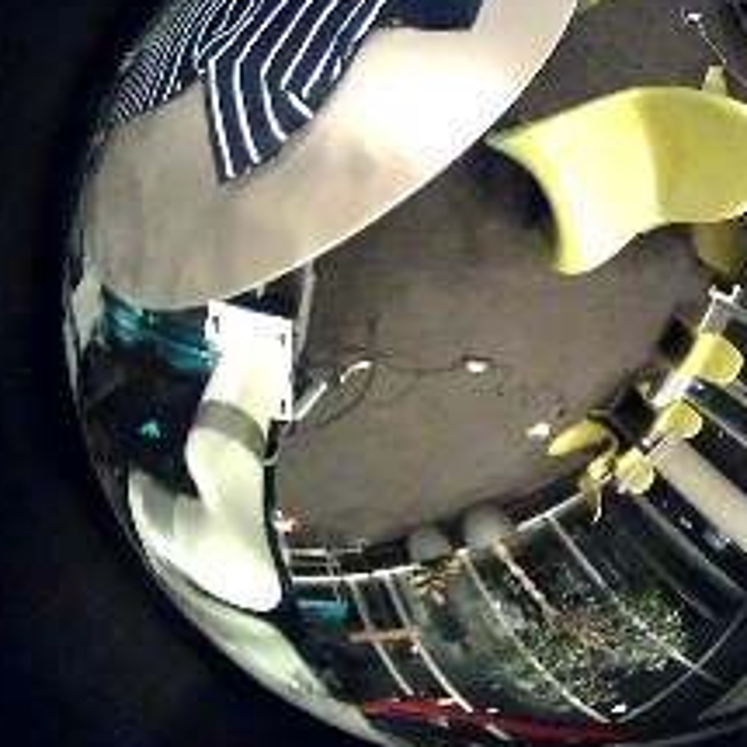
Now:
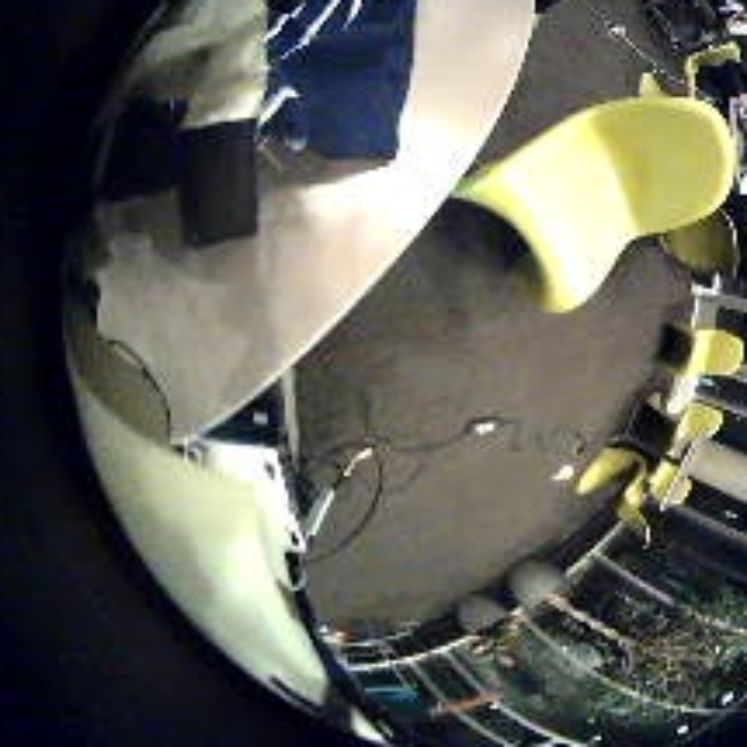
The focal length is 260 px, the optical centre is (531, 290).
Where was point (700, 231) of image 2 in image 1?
[728, 236]
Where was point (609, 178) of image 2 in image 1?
[645, 159]
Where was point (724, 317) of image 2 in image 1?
[734, 329]
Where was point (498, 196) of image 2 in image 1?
[529, 151]
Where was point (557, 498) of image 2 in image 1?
[527, 452]
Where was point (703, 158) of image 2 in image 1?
[740, 161]
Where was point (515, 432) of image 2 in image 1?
[503, 378]
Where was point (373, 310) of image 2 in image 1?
[398, 235]
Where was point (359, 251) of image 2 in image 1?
[393, 165]
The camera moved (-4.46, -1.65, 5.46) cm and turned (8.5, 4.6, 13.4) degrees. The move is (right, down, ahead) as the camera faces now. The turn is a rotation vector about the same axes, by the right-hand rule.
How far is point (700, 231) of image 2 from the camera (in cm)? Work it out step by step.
In image 1: (728, 236)
Lens distortion: too large to triangulate
Estimated depth ≈ 104.1 cm
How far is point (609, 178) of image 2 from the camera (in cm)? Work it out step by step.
In image 1: (645, 159)
Lens distortion: too large to triangulate
Estimated depth ≈ 82.7 cm
